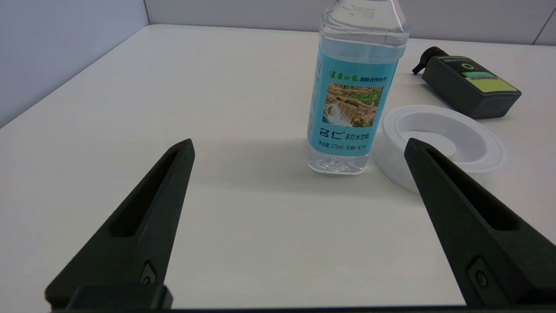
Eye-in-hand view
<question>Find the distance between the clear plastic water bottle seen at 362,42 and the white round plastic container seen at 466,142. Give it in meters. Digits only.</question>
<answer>0.163</answer>
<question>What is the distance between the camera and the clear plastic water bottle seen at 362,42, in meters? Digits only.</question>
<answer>0.184</answer>
